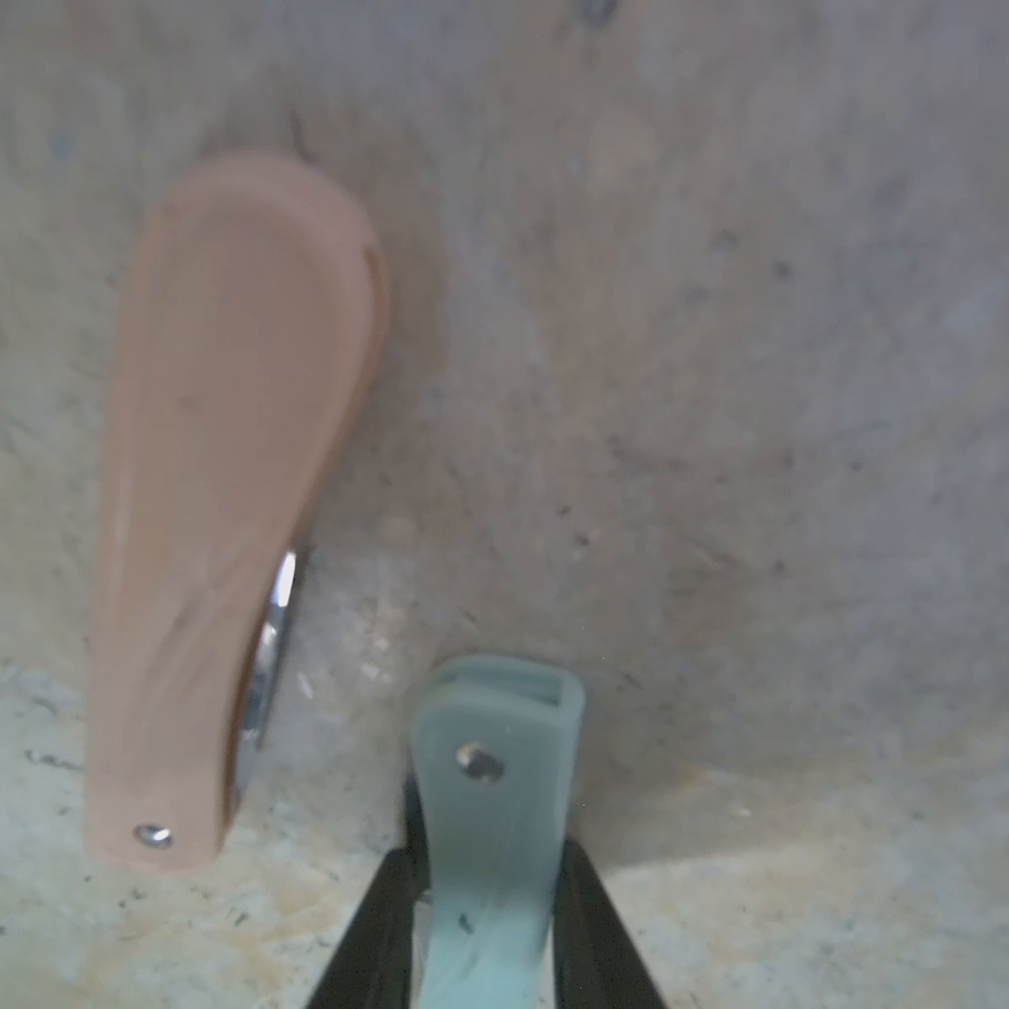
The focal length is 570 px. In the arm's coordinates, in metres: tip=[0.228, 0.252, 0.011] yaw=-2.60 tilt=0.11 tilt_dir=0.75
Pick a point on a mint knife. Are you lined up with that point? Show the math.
Mint knife: at (498, 786)
Where the gripper would land: (494, 853)
Gap right in the picture ~ 0.001 m
Gap up in the picture ~ 0.023 m
Picture right, in the arm's axes = (cos(yaw), sin(yaw)) = (cos(-2.60), sin(-2.60)) = (-0.857, -0.516)
Picture up, in the arm's axes = (-sin(yaw), cos(yaw)) = (0.516, -0.857)
Move = gap right * picture right + gap up * picture up = 0.001 * (-0.857, -0.516) + 0.023 * (0.516, -0.857) = (0.011, -0.020) m
Goal = tip + move = (0.228, 0.252) + (0.011, -0.020) = (0.239, 0.232) m
Distance to move = sqrt(0.011**2 + (-0.020)**2) = 0.023 m
Lined up (within 0.02 m)? 0.023 >= 0.02, so no
